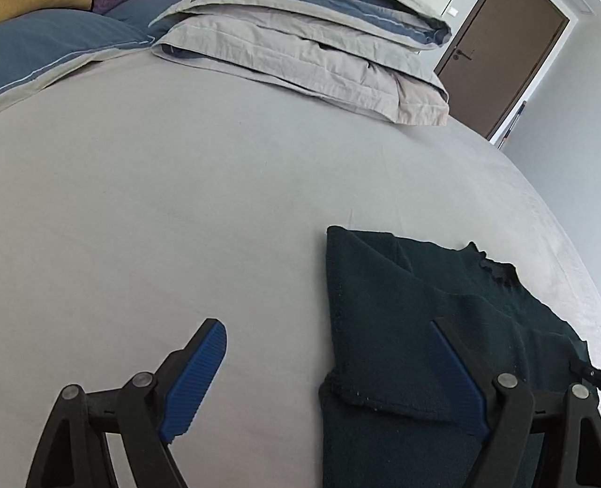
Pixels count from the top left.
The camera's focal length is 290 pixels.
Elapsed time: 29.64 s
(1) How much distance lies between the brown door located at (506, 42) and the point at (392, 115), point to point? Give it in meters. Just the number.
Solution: 2.551
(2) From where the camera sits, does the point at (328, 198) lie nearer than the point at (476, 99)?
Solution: yes
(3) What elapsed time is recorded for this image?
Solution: The recorded elapsed time is 29.64 seconds.
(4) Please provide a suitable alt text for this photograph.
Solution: A two-fingered robotic gripper is positioned over a bed on which a dark garment lies folded.
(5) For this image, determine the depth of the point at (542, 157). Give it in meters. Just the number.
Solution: 1.657
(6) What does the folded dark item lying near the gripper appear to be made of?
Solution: It appears to be made of a soft, knitted or woven fabric.
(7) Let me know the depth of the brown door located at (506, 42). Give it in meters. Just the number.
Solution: 1.672
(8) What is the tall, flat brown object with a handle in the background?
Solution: A door
